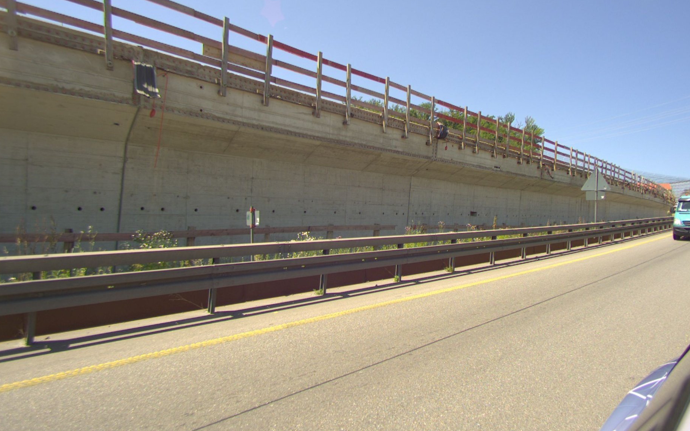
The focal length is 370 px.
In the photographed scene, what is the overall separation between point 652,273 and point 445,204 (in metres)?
8.28

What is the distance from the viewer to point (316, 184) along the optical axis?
1176cm

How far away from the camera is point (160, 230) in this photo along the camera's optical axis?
884 centimetres

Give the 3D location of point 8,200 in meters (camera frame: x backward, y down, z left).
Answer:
(-7.08, -0.28, 6.46)

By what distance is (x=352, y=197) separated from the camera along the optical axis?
1275cm

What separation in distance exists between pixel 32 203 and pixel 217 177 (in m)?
3.75

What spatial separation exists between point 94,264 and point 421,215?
12524mm

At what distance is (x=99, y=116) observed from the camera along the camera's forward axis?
24.2 feet

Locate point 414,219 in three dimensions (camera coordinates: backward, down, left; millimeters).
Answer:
(-15040, 165, -2831)

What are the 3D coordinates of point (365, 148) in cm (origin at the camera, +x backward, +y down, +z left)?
(-1170, -203, -66)

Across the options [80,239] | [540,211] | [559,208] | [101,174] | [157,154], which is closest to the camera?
[80,239]

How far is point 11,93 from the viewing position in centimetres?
637

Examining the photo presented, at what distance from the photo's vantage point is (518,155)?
1848cm

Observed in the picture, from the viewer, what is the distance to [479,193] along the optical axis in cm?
1824

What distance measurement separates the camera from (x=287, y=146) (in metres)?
10.3

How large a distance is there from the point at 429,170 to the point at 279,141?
7.01 metres

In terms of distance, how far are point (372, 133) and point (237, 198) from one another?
15.2 feet

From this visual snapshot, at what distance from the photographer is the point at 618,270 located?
30.2ft

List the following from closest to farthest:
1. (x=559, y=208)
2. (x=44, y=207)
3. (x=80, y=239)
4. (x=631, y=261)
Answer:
(x=80, y=239)
(x=44, y=207)
(x=631, y=261)
(x=559, y=208)

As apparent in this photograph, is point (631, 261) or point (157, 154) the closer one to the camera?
point (157, 154)

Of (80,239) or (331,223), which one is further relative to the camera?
(331,223)

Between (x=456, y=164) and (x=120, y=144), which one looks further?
(x=456, y=164)

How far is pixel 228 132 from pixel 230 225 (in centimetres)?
243
